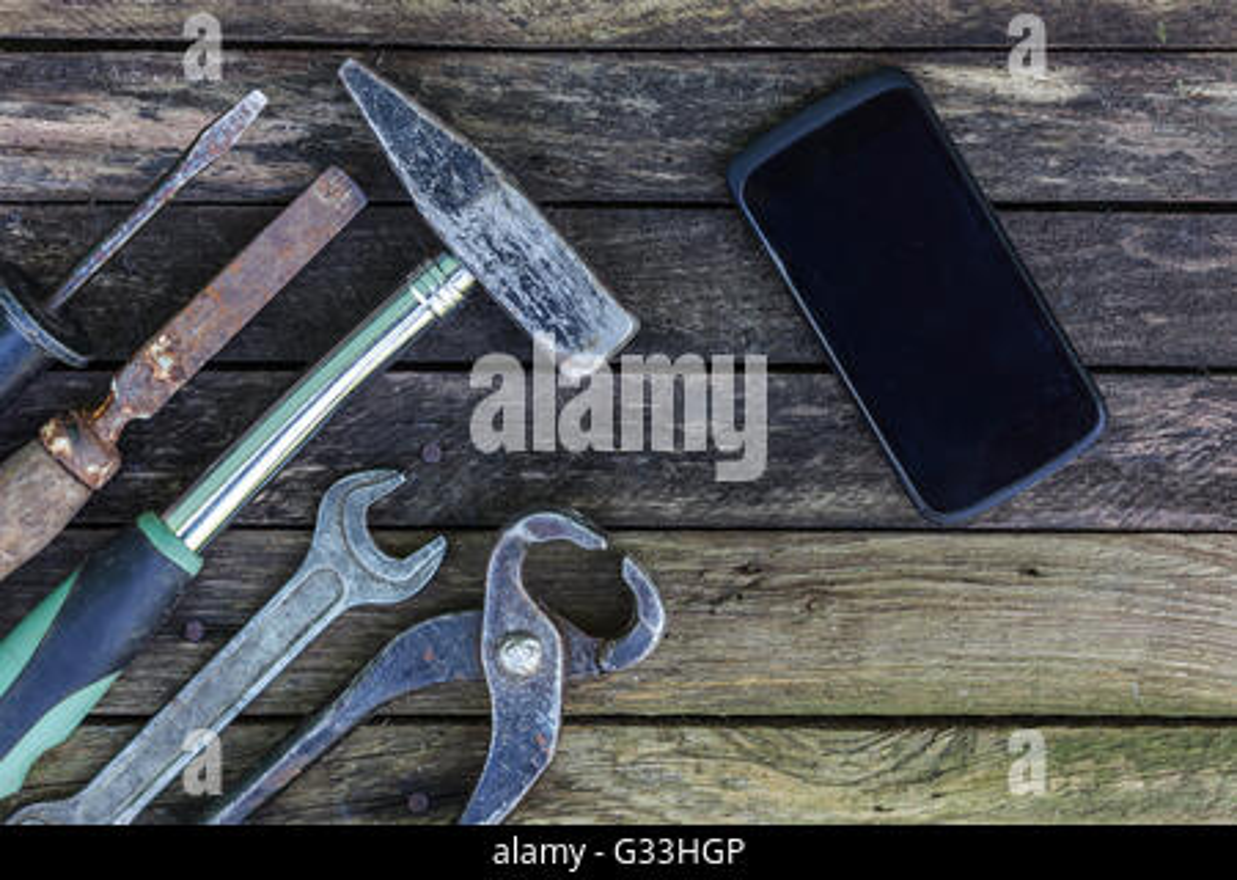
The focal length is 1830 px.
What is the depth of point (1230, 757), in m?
0.623
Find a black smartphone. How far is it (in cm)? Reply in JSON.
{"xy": [916, 295], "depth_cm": 58.2}
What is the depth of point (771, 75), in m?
0.594
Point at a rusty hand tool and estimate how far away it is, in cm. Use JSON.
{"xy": [487, 655], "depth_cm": 58.1}
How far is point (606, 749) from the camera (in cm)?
61.9
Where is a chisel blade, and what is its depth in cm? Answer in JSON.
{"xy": [204, 325], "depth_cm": 57.3}
